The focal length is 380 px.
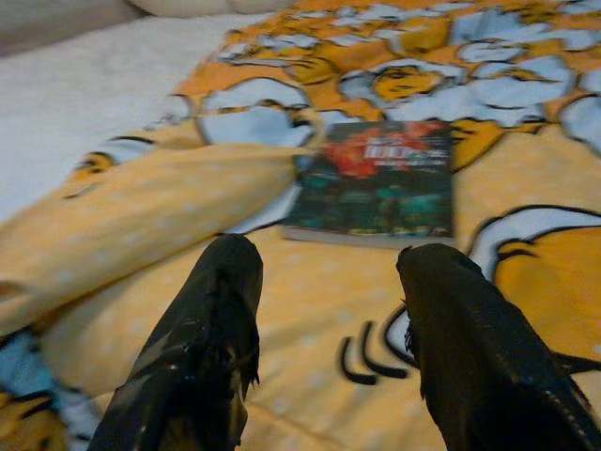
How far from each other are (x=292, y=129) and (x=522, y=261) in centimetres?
27.8

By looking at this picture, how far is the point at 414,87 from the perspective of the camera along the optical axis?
56.7cm

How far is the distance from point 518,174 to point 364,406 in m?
0.26

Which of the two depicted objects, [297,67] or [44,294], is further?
[297,67]

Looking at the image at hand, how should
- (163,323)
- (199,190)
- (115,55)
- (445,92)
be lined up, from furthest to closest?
(115,55) → (445,92) → (199,190) → (163,323)

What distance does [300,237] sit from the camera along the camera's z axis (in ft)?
1.08

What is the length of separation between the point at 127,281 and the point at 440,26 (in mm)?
722

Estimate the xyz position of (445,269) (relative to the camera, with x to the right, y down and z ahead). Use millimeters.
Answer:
(32, 10, 85)

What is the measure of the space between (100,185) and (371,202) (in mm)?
252

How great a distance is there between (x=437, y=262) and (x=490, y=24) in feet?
2.79

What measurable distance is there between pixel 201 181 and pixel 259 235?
0.08m

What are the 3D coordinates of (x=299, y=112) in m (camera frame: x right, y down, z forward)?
(-0.003, -0.137, 0.474)

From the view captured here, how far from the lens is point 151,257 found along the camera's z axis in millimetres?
325

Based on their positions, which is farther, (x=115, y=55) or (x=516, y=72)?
(x=115, y=55)

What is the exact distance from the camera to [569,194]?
32.0cm

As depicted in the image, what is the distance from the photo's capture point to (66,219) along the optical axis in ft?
1.07

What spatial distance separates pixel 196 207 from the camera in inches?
13.54

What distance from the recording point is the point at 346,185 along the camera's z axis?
1.212 feet

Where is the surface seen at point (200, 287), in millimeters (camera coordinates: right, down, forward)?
(-20, 13, 76)

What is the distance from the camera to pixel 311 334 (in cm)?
26.0

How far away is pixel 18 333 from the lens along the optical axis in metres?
0.32

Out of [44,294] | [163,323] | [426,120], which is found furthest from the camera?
[426,120]

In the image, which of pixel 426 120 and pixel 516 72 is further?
pixel 516 72
